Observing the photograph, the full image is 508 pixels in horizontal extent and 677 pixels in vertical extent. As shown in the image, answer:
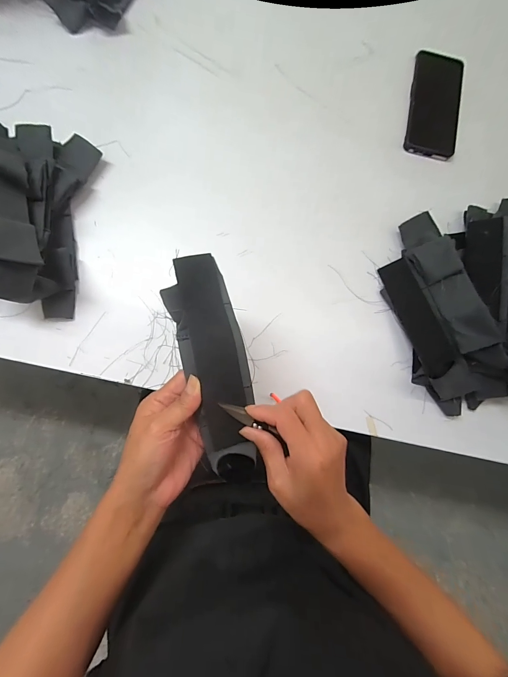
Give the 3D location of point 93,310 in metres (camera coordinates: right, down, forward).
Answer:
(-0.208, -0.037, 0.403)

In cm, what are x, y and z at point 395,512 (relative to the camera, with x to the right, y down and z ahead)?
(57.0, 69.8, 124.8)

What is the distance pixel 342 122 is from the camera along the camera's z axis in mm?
479

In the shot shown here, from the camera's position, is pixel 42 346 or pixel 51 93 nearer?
pixel 42 346

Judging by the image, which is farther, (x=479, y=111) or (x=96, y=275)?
(x=479, y=111)

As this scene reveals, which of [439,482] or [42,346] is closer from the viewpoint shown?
[42,346]

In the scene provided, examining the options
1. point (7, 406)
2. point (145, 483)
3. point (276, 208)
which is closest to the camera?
point (145, 483)

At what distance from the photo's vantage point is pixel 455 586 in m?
1.182

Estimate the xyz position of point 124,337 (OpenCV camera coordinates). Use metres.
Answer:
(-0.168, -0.001, 0.402)

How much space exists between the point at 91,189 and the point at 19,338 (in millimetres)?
214

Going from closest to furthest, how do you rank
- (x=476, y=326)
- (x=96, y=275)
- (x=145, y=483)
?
(x=145, y=483), (x=476, y=326), (x=96, y=275)

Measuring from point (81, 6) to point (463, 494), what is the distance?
5.290 ft

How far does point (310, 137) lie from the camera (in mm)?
478

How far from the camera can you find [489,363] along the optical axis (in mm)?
385

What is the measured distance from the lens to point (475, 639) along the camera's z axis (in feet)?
0.854

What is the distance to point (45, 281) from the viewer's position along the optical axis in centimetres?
36.6

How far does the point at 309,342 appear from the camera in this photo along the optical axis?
0.425 m

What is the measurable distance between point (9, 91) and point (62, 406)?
37.55 inches

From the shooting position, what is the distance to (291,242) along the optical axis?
1.492 ft

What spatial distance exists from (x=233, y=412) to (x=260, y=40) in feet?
1.845

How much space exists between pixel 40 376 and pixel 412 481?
143.5 cm

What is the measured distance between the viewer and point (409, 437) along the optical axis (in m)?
0.425

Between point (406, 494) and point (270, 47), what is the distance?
143.0 cm
